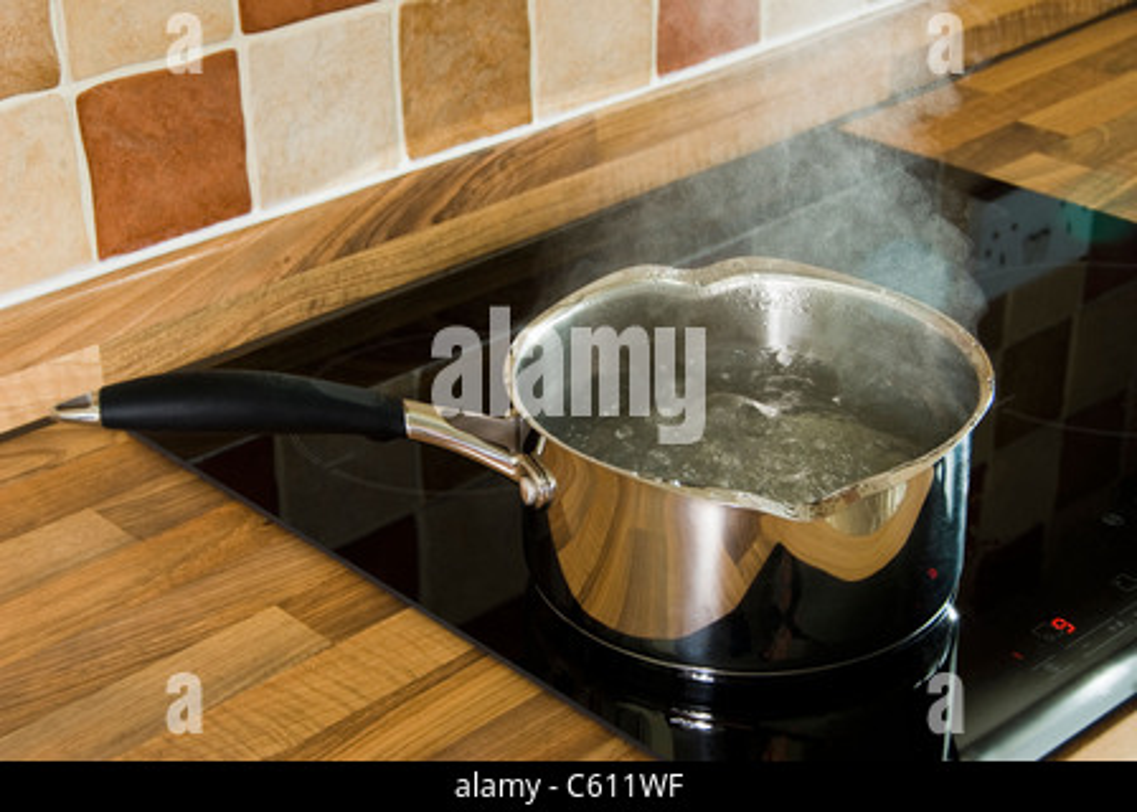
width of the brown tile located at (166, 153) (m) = 0.095
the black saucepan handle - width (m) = 0.025
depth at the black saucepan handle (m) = 1.052
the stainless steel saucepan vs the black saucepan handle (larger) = stainless steel saucepan
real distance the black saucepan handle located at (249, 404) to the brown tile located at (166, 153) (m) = 0.200
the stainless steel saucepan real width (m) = 0.170
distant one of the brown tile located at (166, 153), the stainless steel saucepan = brown tile
